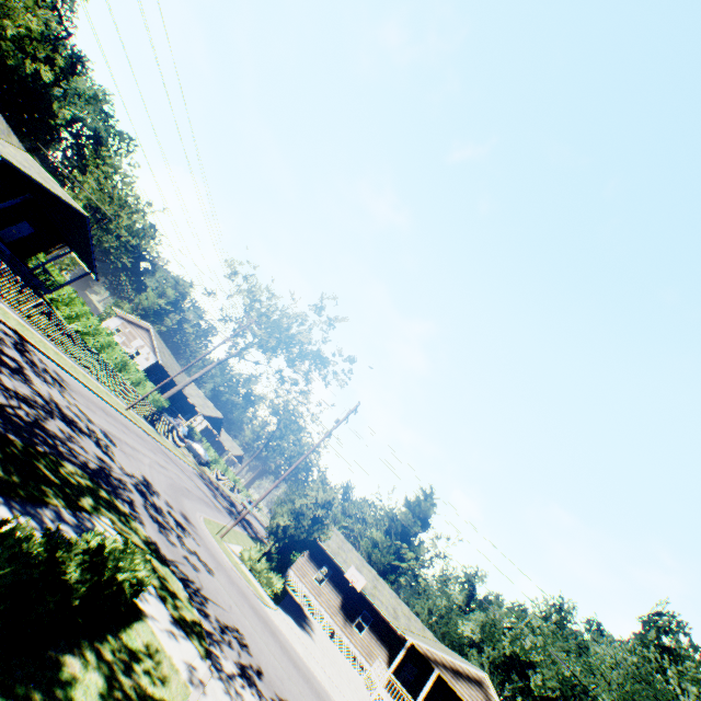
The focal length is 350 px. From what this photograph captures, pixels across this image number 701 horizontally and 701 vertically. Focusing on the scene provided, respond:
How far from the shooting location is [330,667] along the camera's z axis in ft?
67.9

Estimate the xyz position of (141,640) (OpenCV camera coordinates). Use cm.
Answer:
(-389, 540, 654)

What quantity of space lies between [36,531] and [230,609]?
8.89 m

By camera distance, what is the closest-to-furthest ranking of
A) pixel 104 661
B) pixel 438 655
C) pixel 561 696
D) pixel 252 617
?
pixel 104 661 < pixel 252 617 < pixel 438 655 < pixel 561 696

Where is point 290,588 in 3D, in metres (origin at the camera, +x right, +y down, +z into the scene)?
(-5.57, 22.22, 32.69)

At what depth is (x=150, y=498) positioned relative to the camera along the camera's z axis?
46.1ft

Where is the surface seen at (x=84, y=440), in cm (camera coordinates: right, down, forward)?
(-931, 317, 1229)

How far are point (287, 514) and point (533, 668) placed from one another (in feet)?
155

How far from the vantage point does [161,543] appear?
1135cm

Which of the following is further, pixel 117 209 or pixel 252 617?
pixel 117 209

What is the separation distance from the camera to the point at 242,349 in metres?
33.8

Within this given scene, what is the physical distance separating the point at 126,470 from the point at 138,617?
8754 mm

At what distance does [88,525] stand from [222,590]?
7.72 metres

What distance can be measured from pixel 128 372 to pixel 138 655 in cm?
3142

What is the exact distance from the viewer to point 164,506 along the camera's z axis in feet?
49.5

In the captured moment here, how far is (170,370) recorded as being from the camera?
48875mm

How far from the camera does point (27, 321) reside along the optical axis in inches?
728

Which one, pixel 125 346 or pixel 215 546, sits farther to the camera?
pixel 125 346

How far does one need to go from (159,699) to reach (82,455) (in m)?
7.87

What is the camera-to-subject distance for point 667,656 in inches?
1026

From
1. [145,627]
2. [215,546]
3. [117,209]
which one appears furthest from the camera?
[117,209]

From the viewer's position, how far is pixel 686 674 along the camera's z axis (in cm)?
2469

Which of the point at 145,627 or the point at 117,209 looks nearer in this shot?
the point at 145,627
